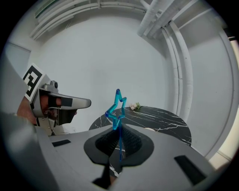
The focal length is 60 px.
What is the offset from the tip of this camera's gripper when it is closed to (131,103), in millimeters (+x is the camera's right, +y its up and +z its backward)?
(174, -75, -776)

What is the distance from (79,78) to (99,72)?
329mm

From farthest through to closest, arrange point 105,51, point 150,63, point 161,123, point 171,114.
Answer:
1. point 150,63
2. point 105,51
3. point 171,114
4. point 161,123

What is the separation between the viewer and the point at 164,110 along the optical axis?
1.994 ft

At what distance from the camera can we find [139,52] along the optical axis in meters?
0.799

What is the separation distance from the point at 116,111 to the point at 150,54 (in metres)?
1.142

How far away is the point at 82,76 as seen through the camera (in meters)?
0.742

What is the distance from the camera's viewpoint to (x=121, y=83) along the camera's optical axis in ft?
2.716

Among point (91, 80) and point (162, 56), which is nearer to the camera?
point (91, 80)

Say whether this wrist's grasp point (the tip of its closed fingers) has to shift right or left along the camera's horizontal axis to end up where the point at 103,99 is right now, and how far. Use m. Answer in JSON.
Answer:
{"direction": "left", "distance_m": 0.248}

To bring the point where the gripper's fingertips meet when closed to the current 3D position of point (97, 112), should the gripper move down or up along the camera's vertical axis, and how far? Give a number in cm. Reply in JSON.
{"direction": "down", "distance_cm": 22.2}

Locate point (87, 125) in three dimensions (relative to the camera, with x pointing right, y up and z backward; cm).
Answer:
(-56.3, -53.0, -83.4)

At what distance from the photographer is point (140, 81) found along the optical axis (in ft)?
2.813

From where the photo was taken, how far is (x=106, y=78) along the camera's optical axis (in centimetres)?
79.2

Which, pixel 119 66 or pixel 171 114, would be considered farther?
pixel 119 66

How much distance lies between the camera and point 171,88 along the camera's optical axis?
33.90 inches

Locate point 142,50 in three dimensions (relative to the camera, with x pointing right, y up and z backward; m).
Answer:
(0.396, 0.800, -0.800)

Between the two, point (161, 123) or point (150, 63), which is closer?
point (161, 123)

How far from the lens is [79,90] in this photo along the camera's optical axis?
761 millimetres

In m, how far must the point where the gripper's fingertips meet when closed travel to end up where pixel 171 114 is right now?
0.699

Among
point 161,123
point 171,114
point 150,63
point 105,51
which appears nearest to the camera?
point 161,123

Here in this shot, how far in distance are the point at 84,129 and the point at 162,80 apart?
5.607 ft

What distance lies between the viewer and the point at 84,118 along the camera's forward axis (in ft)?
2.677

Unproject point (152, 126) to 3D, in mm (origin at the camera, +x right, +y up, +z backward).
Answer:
(248, -246, -373)

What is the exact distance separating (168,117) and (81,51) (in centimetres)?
147.3

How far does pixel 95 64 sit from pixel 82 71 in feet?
0.754

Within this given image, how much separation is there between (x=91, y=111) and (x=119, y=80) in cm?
64.9
